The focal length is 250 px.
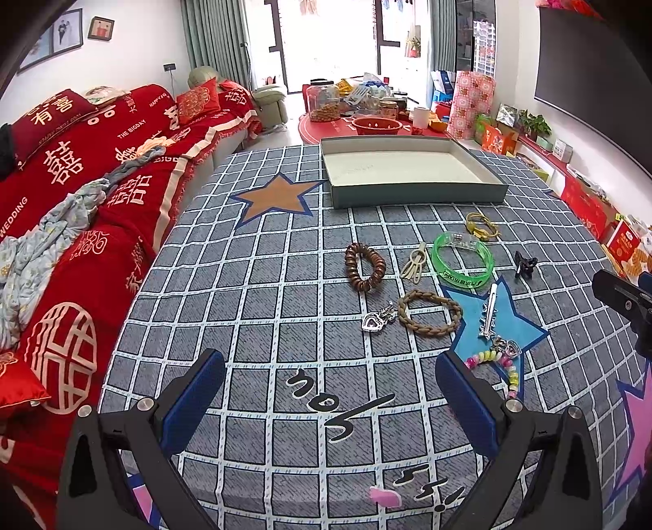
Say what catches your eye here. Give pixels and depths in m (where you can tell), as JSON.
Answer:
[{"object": "empty tray", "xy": [408, 171], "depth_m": 0.388}, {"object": "red sofa cover", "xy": [94, 171]}, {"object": "green bangle", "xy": [463, 261]}]

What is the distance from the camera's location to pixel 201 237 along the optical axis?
0.318 meters

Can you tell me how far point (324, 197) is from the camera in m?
0.353

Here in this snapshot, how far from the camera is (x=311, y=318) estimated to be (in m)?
0.223

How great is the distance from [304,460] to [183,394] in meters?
0.121

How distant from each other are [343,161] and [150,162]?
103.1 centimetres

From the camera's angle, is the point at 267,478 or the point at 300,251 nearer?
the point at 267,478

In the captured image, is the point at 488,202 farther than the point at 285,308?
Yes

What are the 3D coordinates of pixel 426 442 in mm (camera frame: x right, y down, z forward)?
(71, 119, 144)

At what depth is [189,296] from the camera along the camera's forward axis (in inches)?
9.84

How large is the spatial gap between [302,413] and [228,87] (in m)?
2.842

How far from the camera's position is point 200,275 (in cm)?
27.0

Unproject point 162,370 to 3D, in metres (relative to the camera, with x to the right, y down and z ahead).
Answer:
(-0.160, 0.088, 0.193)

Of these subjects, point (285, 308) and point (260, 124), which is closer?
point (285, 308)

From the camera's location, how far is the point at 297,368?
193 mm

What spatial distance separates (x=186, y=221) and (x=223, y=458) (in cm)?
33.5

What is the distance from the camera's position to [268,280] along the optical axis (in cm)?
25.5

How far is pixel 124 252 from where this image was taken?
2.032 ft
